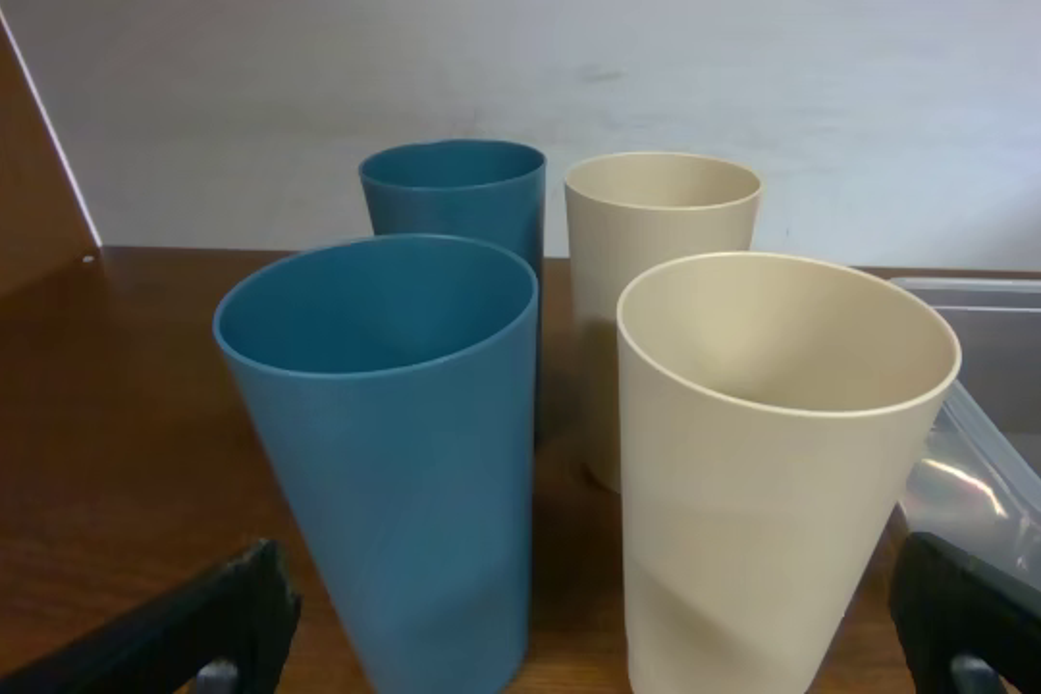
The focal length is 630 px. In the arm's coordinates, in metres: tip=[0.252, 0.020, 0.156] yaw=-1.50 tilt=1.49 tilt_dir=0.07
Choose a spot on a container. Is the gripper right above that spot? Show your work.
Container: pixel (1018, 488)
Where the gripper would land: below the image
Offset right in the image: about 0.151 m
Offset up in the image: about 0.100 m
Image right, in the arm's axes = (cos(yaw), sin(yaw)) = (cos(-1.50), sin(-1.50)) = (0.071, -0.997)
Image up, in the arm's axes = (-sin(yaw), cos(yaw)) = (0.997, 0.071)
Move = offset right * image right + offset up * image up = 0.151 * (0.071, -0.997) + 0.100 * (0.997, 0.071) = (0.110, -0.143) m
New position = tip + move = (0.252, 0.020) + (0.110, -0.143) = (0.362, -0.123) m
Distance to move = sqrt(0.110^2 + (-0.143)^2) = 0.180 m
Lined up (within 0.02 m)? 0.180 >= 0.02, so no
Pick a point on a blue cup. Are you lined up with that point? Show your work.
Blue cup: pixel (373, 334)
Where the gripper would land: below the image
Offset right in the image: about -0.082 m
Offset up in the image: about 0.135 m
Image right, in the arm's axes = (cos(yaw), sin(yaw)) = (cos(-1.50), sin(-1.50)) = (0.071, -0.997)
Image up, in the arm's axes = (-sin(yaw), cos(yaw)) = (0.997, 0.071)
Move = offset right * image right + offset up * image up = -0.082 * (0.071, -0.997) + 0.135 * (0.997, 0.071) = (0.129, 0.091) m
New position = tip + move = (0.252, 0.020) + (0.129, 0.091) = (0.381, 0.111) m
Distance to move = sqrt(0.129^2 + 0.091^2) = 0.158 m
Lined up (within 0.02 m)? 0.158 >= 0.02, so no
